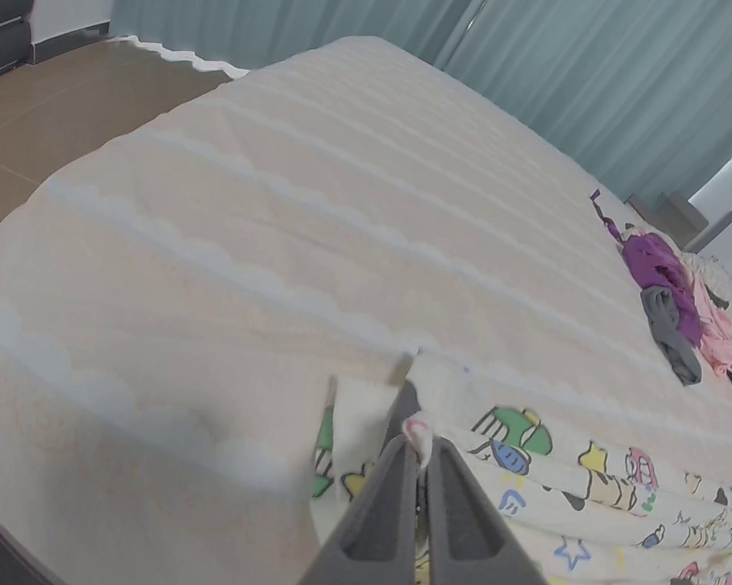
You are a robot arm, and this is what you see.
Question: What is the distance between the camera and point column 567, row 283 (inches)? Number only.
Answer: 10.8

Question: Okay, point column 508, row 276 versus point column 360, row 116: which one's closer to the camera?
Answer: point column 508, row 276

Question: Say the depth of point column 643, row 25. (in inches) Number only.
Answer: 28.3

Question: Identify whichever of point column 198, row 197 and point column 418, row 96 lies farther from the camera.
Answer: point column 418, row 96

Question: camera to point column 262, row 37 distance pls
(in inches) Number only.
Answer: 44.2

